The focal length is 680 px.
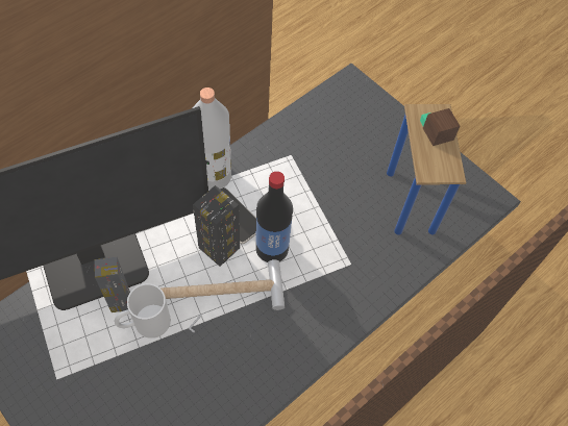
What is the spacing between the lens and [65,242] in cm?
139.8

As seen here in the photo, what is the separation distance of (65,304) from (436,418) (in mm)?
1186

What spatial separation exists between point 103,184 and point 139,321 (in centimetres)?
29.2

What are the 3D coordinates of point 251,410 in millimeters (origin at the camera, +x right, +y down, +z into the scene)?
(-66, 404, 1390)

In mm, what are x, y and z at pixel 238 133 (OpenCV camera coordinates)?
(-164, -283, 2425)

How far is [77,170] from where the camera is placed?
122.0cm

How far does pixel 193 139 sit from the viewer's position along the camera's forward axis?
1289 mm

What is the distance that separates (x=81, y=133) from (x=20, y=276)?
1.849 feet

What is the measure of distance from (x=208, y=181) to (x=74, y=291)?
40.0 cm

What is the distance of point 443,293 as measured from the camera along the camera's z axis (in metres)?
2.280

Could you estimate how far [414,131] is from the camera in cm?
145.9

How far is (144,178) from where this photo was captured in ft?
4.360

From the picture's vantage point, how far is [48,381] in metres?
1.398

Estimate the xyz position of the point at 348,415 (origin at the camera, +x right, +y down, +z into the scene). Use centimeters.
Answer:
(10.8, 34.0, 115.8)

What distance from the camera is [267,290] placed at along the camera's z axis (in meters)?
1.507

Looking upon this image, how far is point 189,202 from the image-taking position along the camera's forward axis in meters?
1.473
